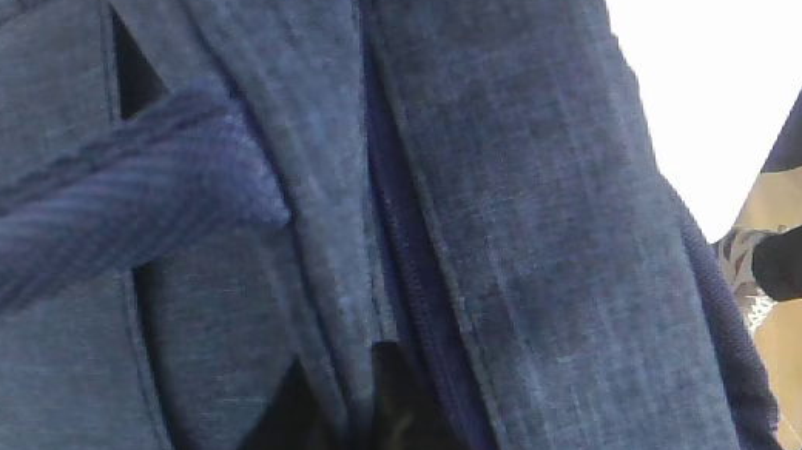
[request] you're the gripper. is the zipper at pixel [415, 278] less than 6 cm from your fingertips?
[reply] Yep
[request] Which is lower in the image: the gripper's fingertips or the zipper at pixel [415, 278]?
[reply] The gripper's fingertips
